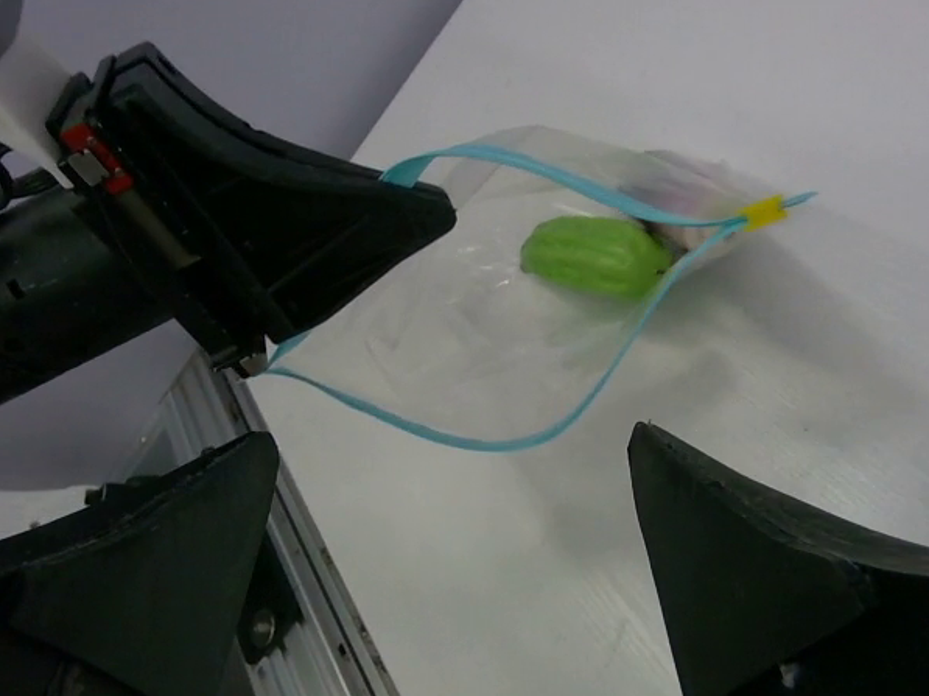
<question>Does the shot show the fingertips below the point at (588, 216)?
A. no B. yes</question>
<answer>B</answer>
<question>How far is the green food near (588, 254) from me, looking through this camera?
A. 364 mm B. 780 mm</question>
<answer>A</answer>
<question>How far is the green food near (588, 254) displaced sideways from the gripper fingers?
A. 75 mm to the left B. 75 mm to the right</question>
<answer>B</answer>
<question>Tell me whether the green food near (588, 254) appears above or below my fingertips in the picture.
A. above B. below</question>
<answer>A</answer>
